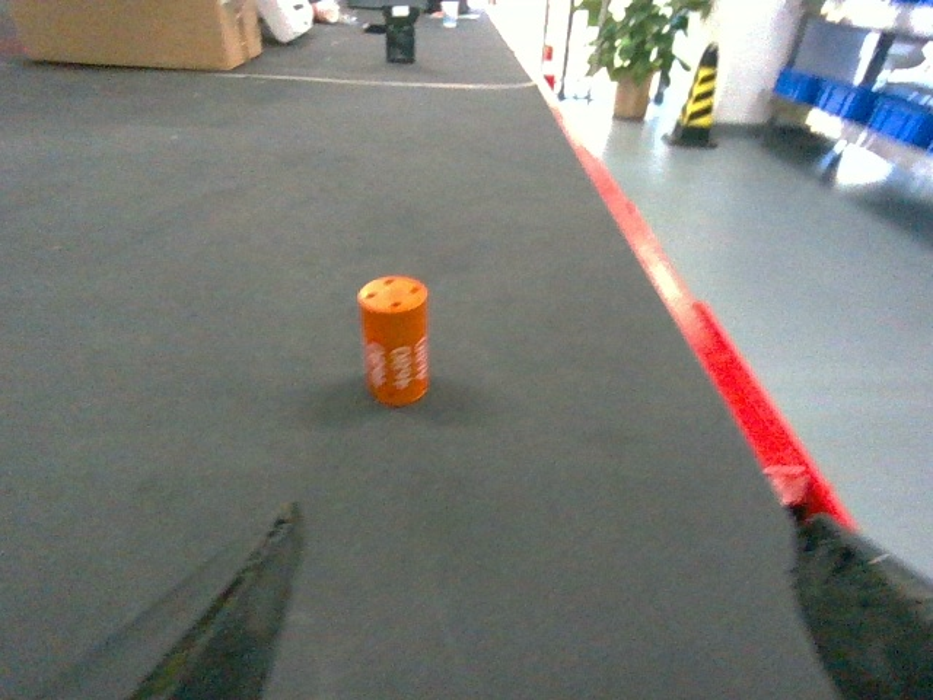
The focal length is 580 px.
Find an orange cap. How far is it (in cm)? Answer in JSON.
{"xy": [394, 302], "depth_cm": 37.2}
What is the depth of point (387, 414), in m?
0.401
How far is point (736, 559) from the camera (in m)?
0.320
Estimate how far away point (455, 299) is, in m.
0.540
